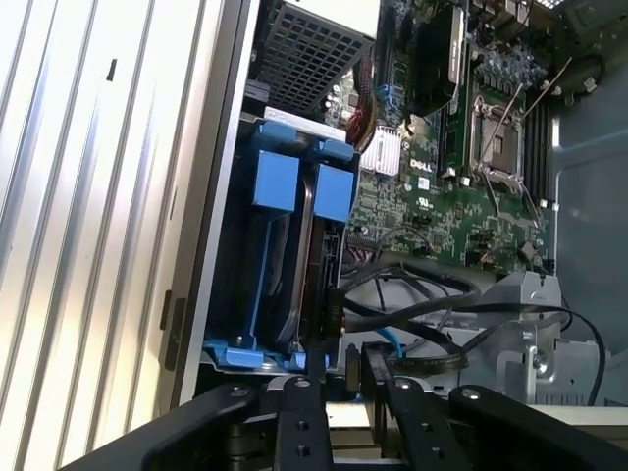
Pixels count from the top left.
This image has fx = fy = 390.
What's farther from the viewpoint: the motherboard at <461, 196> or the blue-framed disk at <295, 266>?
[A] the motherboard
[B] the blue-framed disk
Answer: A
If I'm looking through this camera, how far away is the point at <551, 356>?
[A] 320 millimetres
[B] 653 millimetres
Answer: A
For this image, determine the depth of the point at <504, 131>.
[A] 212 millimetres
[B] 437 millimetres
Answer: B
